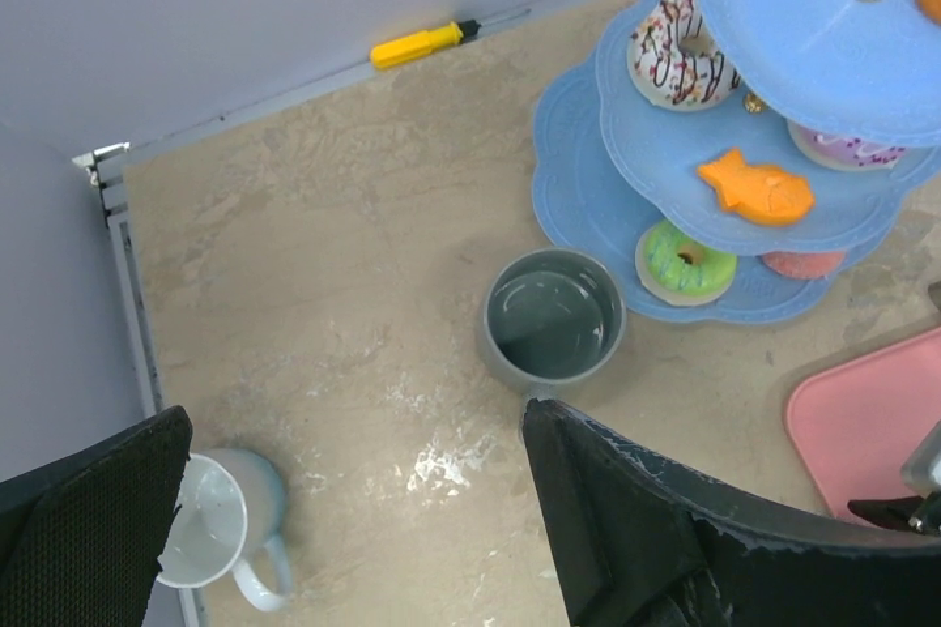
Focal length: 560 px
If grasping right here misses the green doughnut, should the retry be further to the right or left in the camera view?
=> right
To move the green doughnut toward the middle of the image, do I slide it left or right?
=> left
